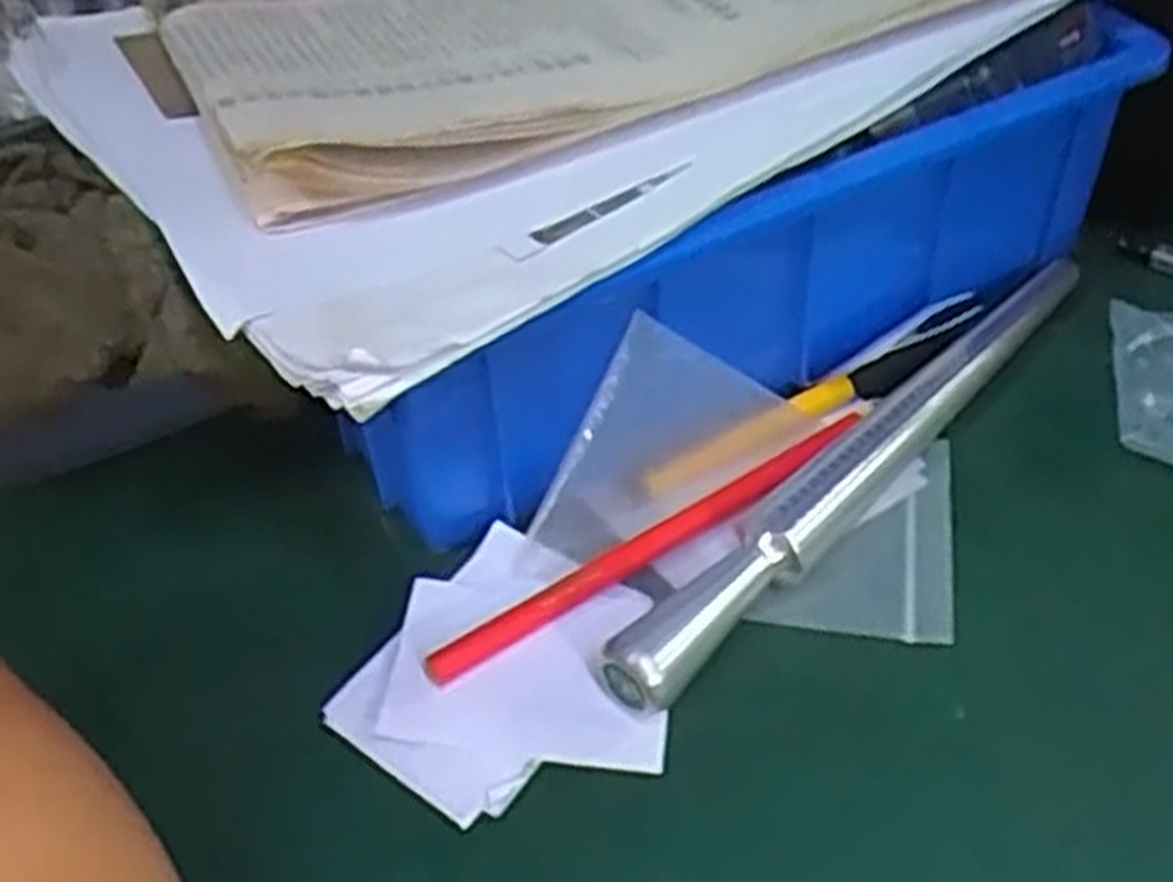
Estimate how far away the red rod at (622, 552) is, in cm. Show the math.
Edge pixels: (428, 674), (862, 417)
Real span ≈ 14.5 cm
Apparent span = √((862 - 428)² + (674 - 417)²) = 504 px
Focal length ≈ 1200 px
Depth = focal length · real span / apparent span = 1200 · 14.5 / 504 = 34.5 cm
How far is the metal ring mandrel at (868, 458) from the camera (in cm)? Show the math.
Edge pixels: (615, 698), (1063, 260)
Real span ≈ 18.9 cm
Apparent span = √((1063 - 615)² + (698 - 260)²) = 627 px
Depth = focal length · real span / apparent span = 1200 · 18.9 / 627 = 36.2 cm
